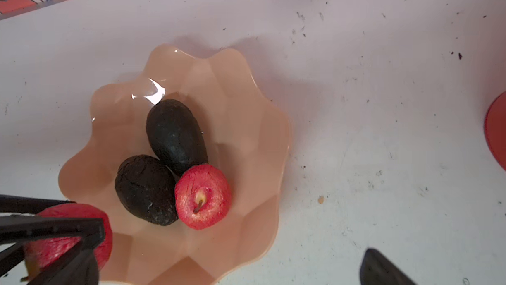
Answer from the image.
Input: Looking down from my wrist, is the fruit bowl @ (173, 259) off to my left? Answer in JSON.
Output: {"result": true}
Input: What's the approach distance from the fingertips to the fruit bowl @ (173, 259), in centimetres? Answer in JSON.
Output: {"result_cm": 12.2}
